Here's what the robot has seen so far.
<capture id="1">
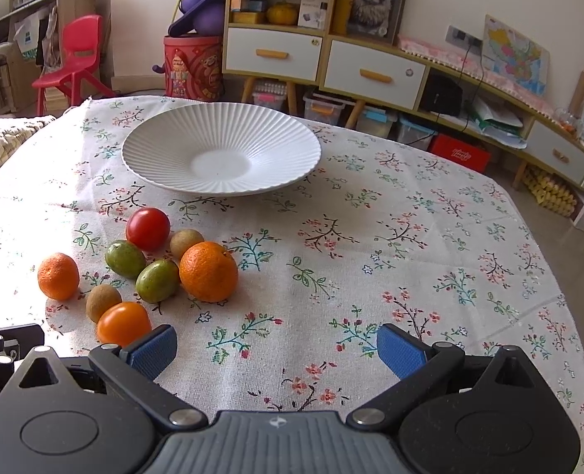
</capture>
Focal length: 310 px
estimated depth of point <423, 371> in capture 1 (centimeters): 7
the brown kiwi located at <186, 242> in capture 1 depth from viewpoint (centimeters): 23
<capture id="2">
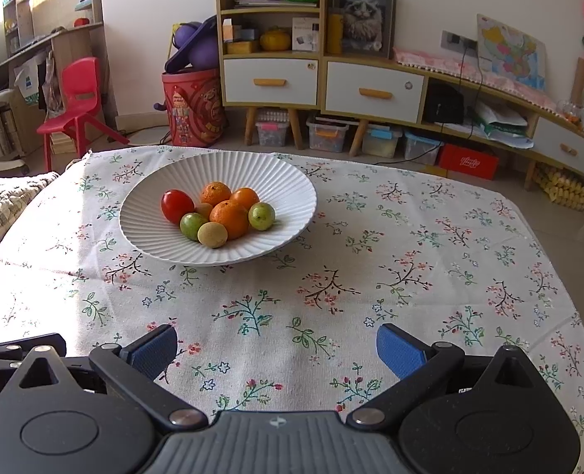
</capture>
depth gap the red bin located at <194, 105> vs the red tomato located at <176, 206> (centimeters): 87
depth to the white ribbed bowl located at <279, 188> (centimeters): 36
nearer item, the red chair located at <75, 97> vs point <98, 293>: point <98, 293>
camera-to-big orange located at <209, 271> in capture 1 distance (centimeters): 20
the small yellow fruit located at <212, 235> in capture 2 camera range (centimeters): 28
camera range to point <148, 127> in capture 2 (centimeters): 151
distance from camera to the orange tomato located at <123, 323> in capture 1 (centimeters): 16
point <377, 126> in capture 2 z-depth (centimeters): 117
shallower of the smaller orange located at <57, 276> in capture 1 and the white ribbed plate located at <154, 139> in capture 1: smaller orange
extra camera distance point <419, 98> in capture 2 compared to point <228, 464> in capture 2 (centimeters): 98
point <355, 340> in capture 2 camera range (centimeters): 24
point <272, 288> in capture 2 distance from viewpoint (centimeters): 27
